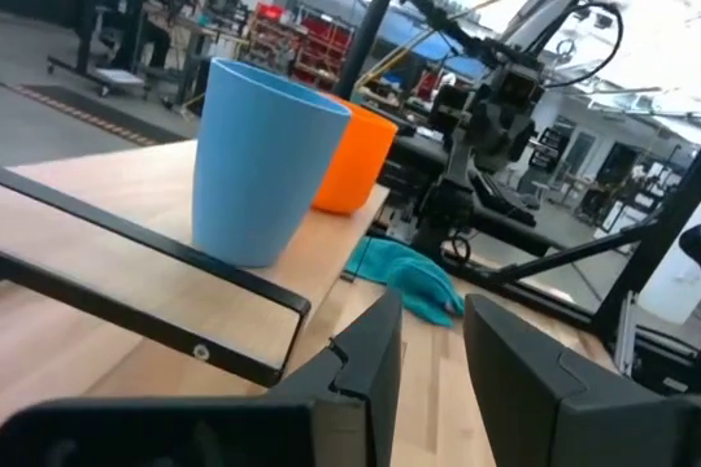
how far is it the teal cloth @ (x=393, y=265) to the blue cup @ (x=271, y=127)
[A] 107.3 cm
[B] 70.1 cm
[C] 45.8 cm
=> [C]
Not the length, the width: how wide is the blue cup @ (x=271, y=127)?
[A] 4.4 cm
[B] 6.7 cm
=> [B]
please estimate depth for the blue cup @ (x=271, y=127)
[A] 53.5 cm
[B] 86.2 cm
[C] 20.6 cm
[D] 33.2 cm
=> [C]
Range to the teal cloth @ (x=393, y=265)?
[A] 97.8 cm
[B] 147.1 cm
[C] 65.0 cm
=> [C]
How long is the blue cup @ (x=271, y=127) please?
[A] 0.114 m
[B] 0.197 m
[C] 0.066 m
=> [A]
